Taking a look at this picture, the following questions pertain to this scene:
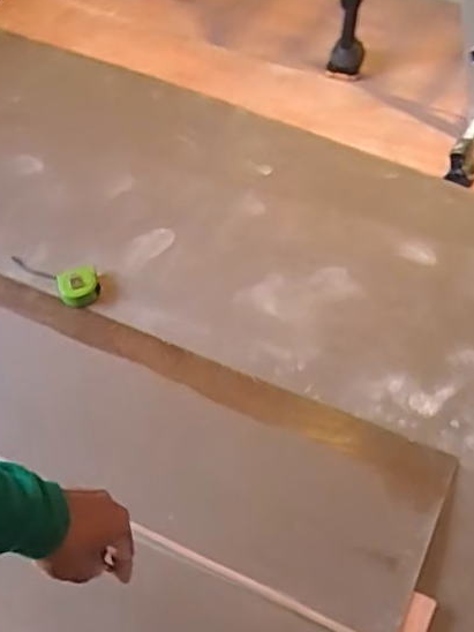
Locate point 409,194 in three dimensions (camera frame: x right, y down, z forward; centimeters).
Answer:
(35.6, -24.9, 139.0)

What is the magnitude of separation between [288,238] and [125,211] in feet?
1.198

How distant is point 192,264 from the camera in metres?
1.315

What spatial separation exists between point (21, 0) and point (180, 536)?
1.546 metres

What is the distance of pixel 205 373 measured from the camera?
3.969 feet

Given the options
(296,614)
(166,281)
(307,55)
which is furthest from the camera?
(307,55)

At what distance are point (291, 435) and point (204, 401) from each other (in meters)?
0.168

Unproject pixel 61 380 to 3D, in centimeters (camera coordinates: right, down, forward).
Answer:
(-32.2, 11.8, 121.0)

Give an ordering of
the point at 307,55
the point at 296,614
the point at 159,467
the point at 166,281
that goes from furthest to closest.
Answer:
the point at 307,55 → the point at 166,281 → the point at 159,467 → the point at 296,614

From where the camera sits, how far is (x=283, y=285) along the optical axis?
4.188 ft

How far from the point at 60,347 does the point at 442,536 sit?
0.742 metres

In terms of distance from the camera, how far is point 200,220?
1416 millimetres

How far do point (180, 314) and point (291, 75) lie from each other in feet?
2.304

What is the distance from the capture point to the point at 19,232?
145.0 cm

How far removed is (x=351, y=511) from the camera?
1052 millimetres

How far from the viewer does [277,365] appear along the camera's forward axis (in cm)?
119.2

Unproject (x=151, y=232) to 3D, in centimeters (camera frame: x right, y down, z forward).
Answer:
(-17.3, -16.8, 135.9)

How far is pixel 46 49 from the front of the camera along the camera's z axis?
1913mm

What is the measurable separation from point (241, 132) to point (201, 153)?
106mm

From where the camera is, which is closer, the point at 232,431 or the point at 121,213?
the point at 232,431

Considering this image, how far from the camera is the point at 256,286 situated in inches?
50.20

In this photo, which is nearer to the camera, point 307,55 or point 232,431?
point 232,431

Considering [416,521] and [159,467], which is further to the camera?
[159,467]
